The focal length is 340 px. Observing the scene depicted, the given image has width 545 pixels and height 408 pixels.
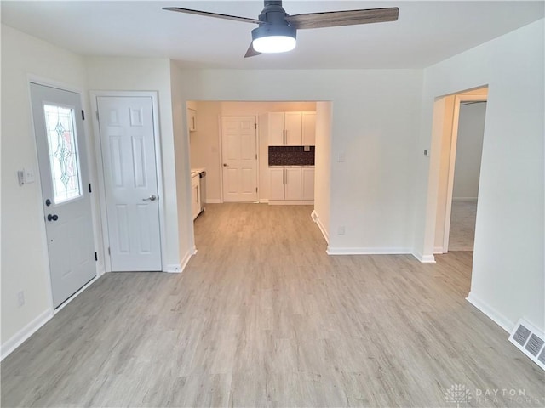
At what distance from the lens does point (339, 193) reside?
4512 millimetres

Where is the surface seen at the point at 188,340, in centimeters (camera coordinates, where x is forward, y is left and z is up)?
(266, 66, -108)

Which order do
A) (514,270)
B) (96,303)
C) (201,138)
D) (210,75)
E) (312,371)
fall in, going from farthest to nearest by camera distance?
(201,138) → (210,75) → (96,303) → (514,270) → (312,371)

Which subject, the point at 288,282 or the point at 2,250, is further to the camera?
the point at 288,282

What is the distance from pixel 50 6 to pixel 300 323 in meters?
2.93

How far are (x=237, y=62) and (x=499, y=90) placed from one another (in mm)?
2577

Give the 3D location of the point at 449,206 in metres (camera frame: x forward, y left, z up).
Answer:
(4.58, -2.41, -0.04)

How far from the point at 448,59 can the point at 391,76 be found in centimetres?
76

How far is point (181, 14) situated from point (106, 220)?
2.53 meters

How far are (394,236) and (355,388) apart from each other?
2.85 m

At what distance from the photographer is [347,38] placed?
2877 millimetres

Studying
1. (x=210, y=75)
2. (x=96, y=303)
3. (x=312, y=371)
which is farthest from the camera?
(x=210, y=75)

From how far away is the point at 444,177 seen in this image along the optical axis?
4473 millimetres

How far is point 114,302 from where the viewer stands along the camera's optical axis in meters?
3.29

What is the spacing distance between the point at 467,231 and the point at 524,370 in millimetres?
3897

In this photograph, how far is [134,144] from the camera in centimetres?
376

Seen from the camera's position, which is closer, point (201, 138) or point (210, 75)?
point (210, 75)

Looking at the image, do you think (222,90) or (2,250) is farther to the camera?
(222,90)

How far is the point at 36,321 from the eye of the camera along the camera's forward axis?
2.79 metres

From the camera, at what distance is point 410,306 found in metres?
3.19

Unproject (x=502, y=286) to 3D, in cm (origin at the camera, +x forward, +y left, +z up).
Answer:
(285, -195, -70)

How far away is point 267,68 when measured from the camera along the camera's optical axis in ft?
13.5

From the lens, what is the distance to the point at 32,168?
2752mm
